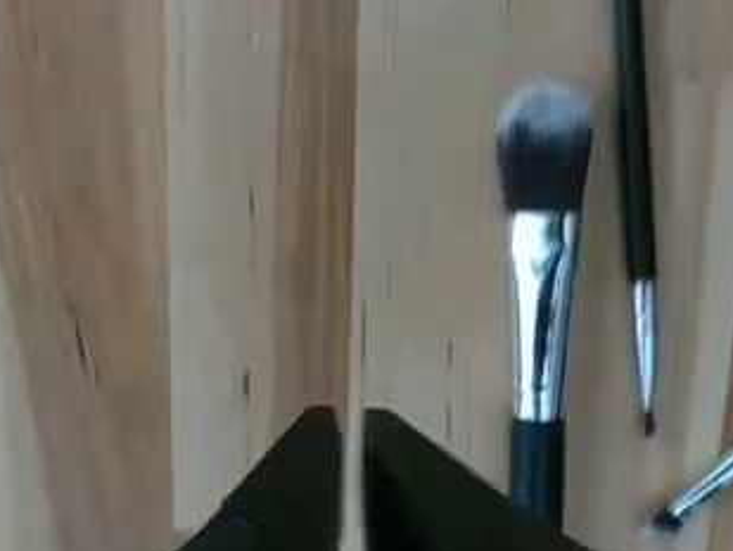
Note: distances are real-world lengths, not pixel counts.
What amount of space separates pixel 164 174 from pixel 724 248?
129mm

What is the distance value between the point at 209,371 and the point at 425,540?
4.76 inches

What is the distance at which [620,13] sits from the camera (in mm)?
174

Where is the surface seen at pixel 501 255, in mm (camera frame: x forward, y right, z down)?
(182, 31, -4)

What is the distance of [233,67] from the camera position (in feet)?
0.58

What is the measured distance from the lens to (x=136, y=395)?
18.7cm

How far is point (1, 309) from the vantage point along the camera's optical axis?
0.603 ft

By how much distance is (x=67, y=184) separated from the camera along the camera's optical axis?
0.18 m

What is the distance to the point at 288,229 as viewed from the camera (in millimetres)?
181

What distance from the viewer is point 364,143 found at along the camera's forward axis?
0.18 metres

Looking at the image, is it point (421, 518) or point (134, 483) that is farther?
point (134, 483)

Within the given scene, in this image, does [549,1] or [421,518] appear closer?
[421,518]

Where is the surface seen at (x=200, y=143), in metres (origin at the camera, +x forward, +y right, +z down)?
(0.179, -0.039, -0.031)

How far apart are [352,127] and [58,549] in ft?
0.43

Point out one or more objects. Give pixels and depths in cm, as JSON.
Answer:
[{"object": "silver-ferruled brush", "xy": [544, 286], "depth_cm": 18.0}]

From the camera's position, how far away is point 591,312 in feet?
0.60

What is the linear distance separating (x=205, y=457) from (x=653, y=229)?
0.12 meters
